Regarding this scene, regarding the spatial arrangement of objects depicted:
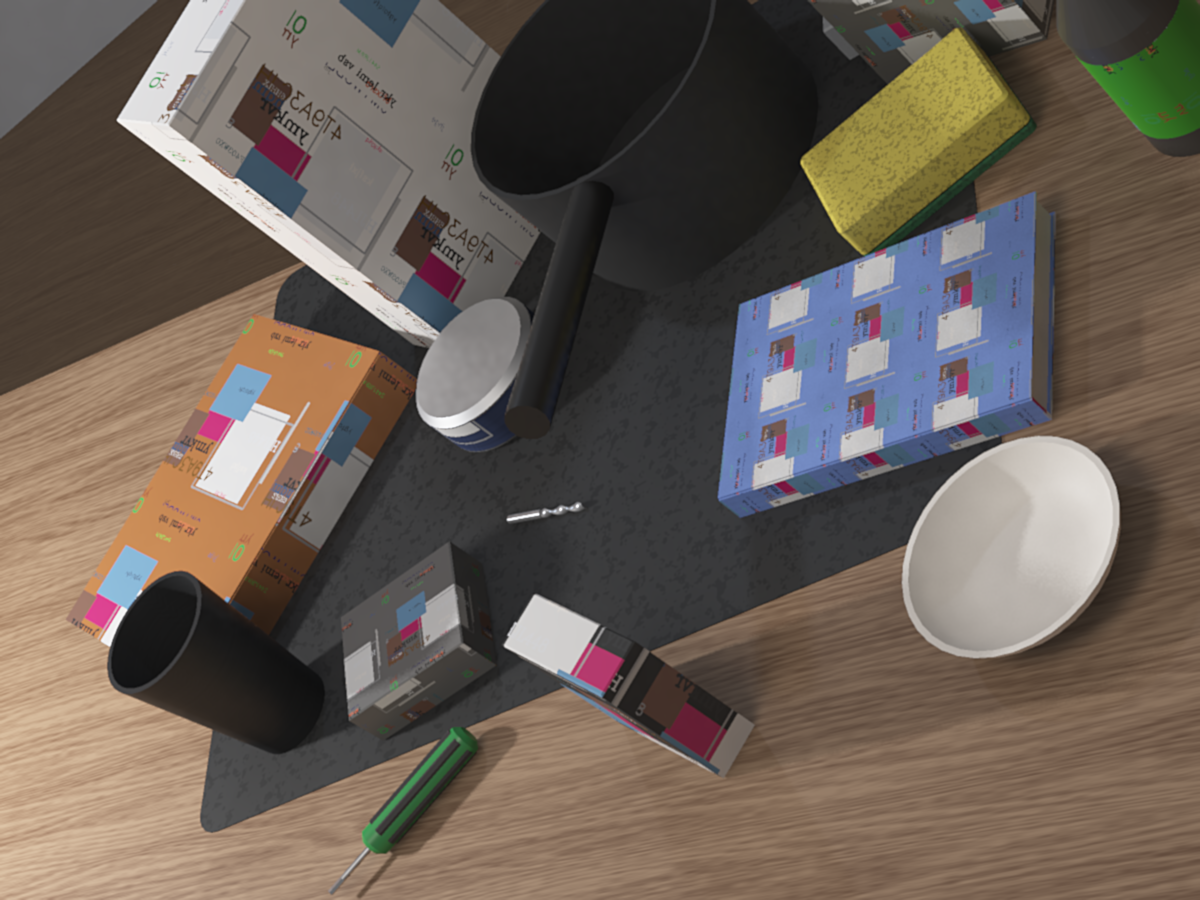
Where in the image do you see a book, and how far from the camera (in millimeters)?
(893, 358), 1066 millimeters

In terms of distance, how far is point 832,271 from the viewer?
3.695 feet

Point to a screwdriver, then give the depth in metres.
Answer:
[415,795], 1.140 metres

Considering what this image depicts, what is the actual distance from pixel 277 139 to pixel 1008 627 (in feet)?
1.638

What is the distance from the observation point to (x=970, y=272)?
106.1cm

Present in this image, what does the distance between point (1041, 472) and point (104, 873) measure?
622 millimetres

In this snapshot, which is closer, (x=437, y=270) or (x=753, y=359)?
(x=753, y=359)

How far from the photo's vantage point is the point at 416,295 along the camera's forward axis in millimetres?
1298

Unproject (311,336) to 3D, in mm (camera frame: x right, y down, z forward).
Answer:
(-176, -69, 1388)

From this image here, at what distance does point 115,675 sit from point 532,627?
295 mm

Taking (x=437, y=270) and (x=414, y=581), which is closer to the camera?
(x=414, y=581)

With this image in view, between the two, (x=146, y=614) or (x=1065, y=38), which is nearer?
(x=1065, y=38)

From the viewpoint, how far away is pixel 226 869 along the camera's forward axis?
123.6cm

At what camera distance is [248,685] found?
1.211 meters

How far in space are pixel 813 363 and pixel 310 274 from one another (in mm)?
499

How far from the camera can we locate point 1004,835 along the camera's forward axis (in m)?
0.913

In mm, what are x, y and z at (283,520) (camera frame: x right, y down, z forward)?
(-182, 41, 1311)

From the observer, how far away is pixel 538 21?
1286 millimetres

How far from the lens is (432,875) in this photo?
1124 millimetres
